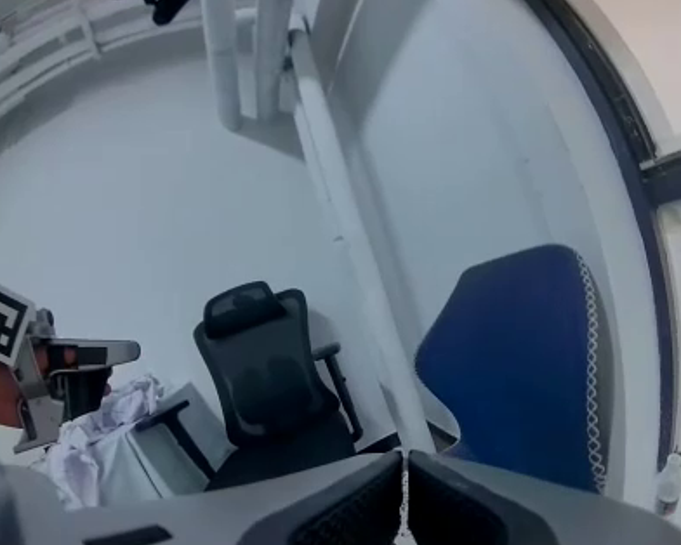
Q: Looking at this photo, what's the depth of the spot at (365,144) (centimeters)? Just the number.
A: 102.6
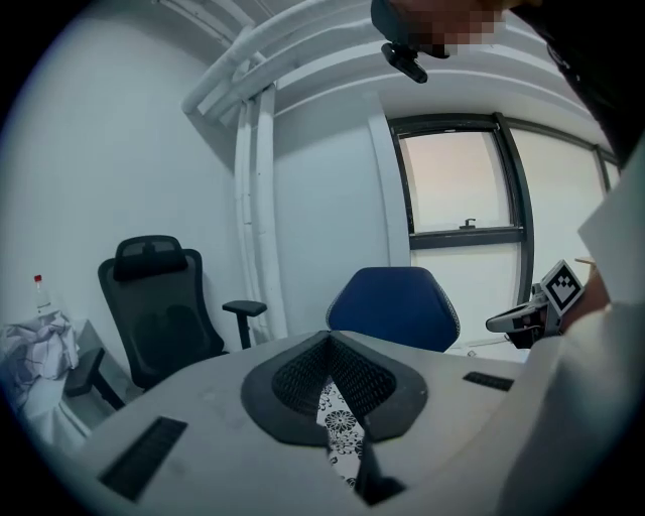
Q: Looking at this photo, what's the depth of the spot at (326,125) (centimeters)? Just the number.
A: 69.3
